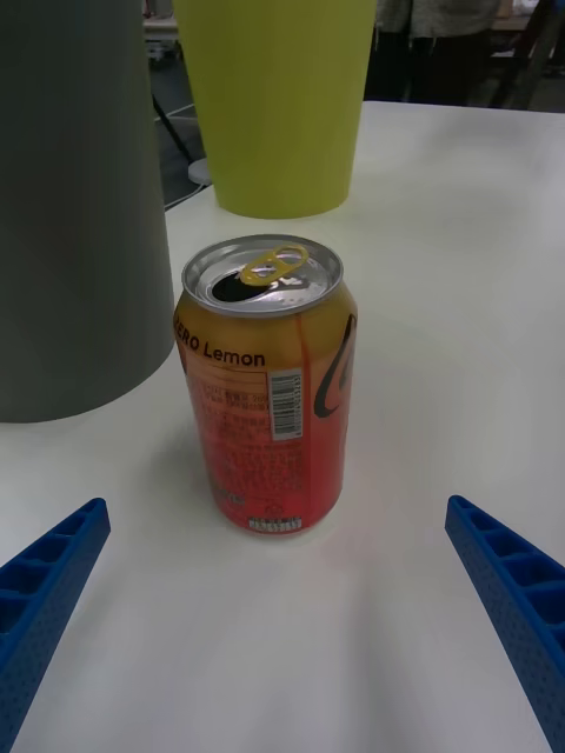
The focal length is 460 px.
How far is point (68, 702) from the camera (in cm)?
17.2
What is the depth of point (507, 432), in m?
0.262
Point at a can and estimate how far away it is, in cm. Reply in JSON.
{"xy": [265, 351], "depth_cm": 14.5}
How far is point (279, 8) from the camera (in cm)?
36.2
